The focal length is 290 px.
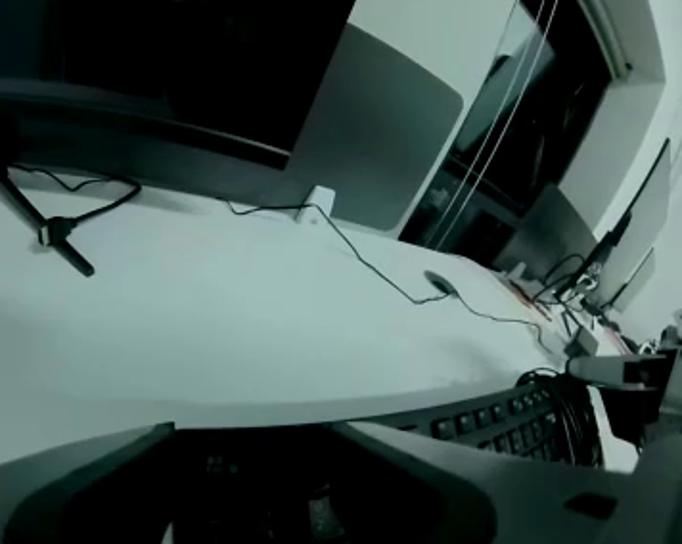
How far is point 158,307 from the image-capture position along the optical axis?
0.178m

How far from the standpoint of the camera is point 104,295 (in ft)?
0.517

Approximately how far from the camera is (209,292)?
0.218 meters

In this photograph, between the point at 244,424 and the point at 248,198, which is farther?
the point at 248,198

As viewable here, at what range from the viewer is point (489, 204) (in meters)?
1.144

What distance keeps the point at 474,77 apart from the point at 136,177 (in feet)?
2.434

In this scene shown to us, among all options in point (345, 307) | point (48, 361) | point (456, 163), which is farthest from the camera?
point (456, 163)

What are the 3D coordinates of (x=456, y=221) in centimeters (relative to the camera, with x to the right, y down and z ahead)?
(43.0, -18.4, 109.1)

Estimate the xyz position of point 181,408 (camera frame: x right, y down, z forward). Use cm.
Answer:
(-8.5, 7.8, 13.4)

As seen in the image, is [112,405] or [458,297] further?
[458,297]

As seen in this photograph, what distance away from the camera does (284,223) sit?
38.6 cm

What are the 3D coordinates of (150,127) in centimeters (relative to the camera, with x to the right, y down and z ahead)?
(-13.3, -11.1, 16.9)

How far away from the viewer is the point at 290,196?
38.5cm

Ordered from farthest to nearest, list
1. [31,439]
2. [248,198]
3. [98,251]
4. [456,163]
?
[456,163]
[248,198]
[98,251]
[31,439]

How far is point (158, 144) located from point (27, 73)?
169mm

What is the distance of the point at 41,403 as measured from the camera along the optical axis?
0.087 metres

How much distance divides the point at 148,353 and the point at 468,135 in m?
1.004

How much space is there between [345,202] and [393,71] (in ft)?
0.604

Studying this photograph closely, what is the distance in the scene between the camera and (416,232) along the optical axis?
998 mm

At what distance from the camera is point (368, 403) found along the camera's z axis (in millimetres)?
212

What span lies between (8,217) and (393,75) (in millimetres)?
447

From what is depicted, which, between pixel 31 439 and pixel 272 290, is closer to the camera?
pixel 31 439

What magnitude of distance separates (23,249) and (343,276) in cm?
32.1
